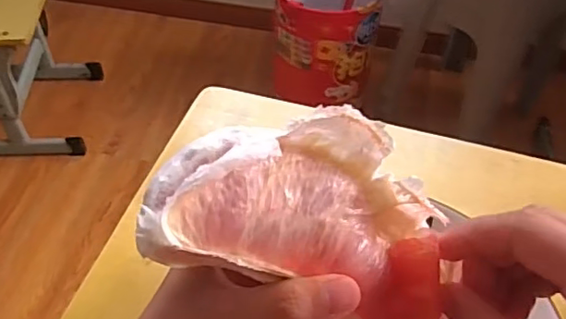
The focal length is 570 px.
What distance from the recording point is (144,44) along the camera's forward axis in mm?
1902

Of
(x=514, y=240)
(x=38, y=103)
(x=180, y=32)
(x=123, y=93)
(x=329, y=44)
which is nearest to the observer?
(x=514, y=240)

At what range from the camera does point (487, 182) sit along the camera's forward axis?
471 millimetres

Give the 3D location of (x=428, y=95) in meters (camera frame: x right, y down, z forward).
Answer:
(0.395, -0.172, 1.555)

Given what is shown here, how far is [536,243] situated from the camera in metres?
0.188

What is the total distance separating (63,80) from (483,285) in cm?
157.4

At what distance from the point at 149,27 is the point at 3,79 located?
0.708 meters

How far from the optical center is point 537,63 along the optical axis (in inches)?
58.49

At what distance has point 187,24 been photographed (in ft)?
6.294

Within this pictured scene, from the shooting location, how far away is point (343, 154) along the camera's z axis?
0.211 meters

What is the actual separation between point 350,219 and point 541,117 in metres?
1.515

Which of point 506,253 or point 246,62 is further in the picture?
point 246,62

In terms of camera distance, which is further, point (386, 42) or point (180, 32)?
point (180, 32)

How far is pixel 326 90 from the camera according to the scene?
1.408m

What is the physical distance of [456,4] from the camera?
47.92 inches

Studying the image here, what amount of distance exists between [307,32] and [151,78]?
655 mm

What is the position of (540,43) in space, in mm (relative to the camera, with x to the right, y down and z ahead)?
(643, -288, 1443)

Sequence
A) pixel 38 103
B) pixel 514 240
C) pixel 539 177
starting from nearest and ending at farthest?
pixel 514 240 < pixel 539 177 < pixel 38 103

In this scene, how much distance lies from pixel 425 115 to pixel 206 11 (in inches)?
27.98

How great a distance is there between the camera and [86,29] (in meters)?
1.817

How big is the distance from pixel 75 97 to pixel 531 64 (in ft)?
4.097

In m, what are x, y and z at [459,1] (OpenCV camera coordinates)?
(0.370, -0.331, 1.212)

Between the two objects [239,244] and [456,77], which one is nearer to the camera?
[239,244]
